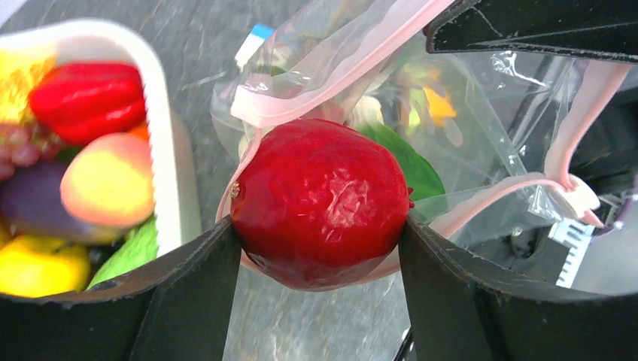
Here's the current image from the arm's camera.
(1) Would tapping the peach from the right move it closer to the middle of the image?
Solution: no
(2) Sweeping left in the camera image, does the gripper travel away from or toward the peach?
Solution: toward
